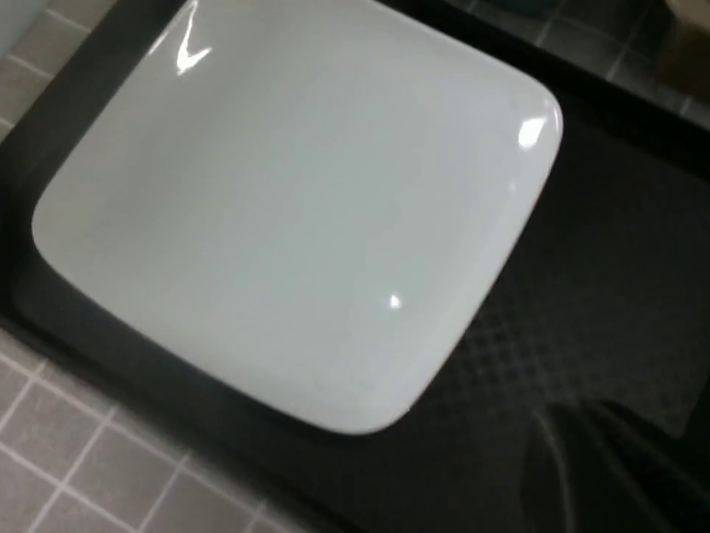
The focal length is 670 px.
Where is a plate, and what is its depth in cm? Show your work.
Position in the image: (288, 223)
Opposite edges: (125, 81), (486, 294)
Apparent size = √((486 - 125)² + (294 - 81)²) = 419 px
True size ≈ 24.3 cm
Depth = focal length · true size / apparent size = 670 · 24.3 / 419 = 38.9 cm
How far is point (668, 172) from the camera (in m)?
0.39
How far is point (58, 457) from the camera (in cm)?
35.7
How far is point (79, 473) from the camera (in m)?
0.35
